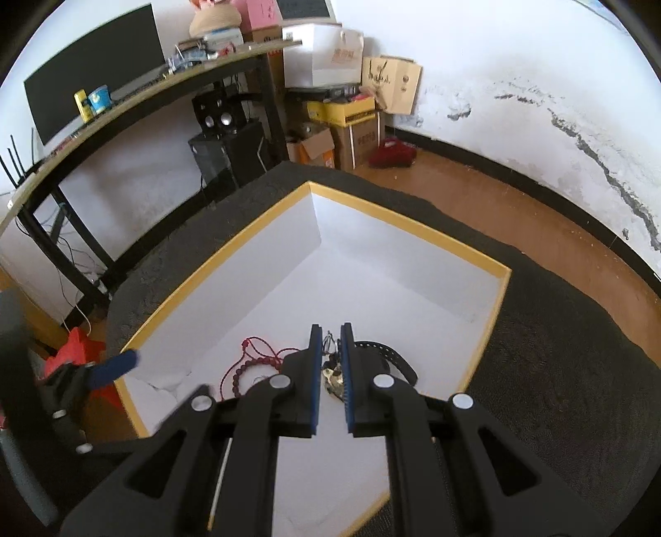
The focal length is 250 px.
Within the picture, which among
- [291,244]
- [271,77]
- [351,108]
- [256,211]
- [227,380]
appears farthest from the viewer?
[351,108]

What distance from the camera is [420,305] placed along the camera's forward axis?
288mm

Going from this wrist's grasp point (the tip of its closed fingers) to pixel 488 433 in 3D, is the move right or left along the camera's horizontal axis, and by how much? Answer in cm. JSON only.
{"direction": "right", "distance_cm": 4.5}

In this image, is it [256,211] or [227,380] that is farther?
[256,211]

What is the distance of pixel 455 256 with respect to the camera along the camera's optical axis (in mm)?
217

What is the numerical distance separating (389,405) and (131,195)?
136.5cm

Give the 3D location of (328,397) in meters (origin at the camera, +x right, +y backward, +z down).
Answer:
(-0.004, -0.239, 0.130)

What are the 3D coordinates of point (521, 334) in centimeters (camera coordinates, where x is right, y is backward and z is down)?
(24.1, -24.7, 8.1)

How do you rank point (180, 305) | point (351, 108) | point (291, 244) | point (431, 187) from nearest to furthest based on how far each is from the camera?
point (180, 305) < point (291, 244) < point (351, 108) < point (431, 187)

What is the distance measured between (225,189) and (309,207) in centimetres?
96.2

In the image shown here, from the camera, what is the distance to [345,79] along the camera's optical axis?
3.574 feet

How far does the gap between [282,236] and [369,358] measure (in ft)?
0.757

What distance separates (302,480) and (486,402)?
0.208 m

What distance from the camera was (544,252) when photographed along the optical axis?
2.813 ft

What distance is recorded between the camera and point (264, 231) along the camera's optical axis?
272 mm

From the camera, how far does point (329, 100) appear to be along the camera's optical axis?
0.945m

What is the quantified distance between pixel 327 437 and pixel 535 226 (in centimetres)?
131.8

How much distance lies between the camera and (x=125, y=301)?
1.157 ft

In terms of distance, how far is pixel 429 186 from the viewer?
3.891ft

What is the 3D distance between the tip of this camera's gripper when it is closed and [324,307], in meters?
0.176

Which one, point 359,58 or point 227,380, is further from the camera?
point 359,58

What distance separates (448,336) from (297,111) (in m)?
1.355

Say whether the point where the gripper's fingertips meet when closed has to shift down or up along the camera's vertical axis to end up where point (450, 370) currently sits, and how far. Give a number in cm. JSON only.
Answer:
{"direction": "down", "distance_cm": 7.0}

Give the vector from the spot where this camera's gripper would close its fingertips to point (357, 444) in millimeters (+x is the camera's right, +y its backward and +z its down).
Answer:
(24, -75, 133)

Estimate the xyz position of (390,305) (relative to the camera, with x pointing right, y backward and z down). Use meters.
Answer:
(0.070, -0.295, 0.040)

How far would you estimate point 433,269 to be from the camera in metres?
0.249

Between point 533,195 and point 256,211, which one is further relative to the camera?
point 533,195
